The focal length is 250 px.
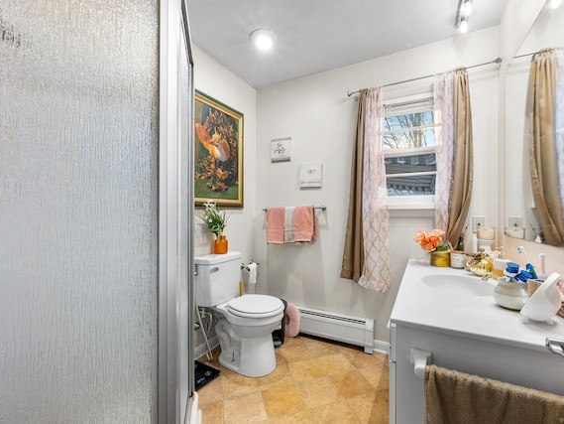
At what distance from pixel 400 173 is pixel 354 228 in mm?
583

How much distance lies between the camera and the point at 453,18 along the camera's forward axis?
1.54 meters

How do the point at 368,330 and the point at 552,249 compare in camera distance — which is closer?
the point at 552,249

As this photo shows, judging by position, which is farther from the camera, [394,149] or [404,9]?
[394,149]

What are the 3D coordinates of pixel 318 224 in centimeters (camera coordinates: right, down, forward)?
(34, 12, 224)

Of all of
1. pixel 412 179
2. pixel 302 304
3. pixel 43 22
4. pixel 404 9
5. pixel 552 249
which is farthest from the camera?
pixel 302 304

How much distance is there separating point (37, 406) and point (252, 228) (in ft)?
7.00

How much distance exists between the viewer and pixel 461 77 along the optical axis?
164 cm

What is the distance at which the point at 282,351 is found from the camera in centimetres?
198

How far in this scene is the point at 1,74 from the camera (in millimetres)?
324

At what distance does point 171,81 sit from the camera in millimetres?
773

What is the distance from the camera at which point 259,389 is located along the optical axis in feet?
5.16

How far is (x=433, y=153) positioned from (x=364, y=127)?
1.84 feet

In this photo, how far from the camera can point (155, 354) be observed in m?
0.66

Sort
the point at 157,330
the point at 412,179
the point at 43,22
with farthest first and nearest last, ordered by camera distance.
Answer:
the point at 412,179 > the point at 157,330 > the point at 43,22

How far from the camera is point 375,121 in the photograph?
6.25 feet

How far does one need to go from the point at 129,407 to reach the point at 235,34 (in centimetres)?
209

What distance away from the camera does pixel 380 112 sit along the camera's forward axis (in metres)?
1.90

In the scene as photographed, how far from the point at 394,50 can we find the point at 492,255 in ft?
5.35

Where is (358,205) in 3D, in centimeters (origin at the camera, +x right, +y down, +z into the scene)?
(62, -6, 196)

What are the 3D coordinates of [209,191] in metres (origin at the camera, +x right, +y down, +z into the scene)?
(-0.58, -0.17, 2.03)

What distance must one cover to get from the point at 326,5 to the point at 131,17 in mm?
1387

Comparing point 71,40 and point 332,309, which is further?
point 332,309
